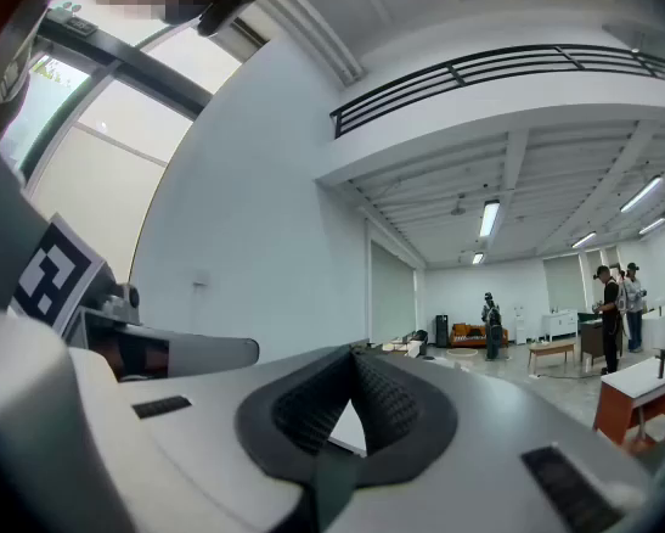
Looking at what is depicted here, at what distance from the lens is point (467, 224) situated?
9.422ft

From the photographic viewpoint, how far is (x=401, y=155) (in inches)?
52.38

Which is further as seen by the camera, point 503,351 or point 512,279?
point 512,279

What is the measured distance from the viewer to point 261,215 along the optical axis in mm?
1287

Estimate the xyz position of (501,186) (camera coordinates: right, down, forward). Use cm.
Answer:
(218.4, -101.0, 167.1)

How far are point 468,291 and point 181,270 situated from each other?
6694 millimetres

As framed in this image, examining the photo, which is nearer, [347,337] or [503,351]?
[347,337]

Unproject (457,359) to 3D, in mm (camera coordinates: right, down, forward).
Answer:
(2309, 1809, 2821)

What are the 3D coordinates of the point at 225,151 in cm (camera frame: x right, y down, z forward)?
(-75.9, -77.6, 104.5)

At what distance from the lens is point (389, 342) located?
3.373 metres

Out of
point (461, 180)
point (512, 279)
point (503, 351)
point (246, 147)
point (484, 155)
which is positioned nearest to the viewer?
point (246, 147)

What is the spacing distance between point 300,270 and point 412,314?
4466mm

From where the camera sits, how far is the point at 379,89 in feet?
5.437

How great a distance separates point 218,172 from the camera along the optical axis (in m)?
1.016

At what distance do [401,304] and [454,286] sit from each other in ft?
8.582

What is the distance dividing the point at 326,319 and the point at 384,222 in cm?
200.6

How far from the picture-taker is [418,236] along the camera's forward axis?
3690 millimetres

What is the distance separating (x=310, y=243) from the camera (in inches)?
65.99

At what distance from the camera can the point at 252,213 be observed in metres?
1.220

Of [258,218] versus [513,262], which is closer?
[258,218]

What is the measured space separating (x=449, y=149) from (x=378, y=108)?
96.5cm

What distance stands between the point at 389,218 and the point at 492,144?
6.493 ft

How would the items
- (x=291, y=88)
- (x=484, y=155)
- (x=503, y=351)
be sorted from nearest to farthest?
1. (x=484, y=155)
2. (x=291, y=88)
3. (x=503, y=351)
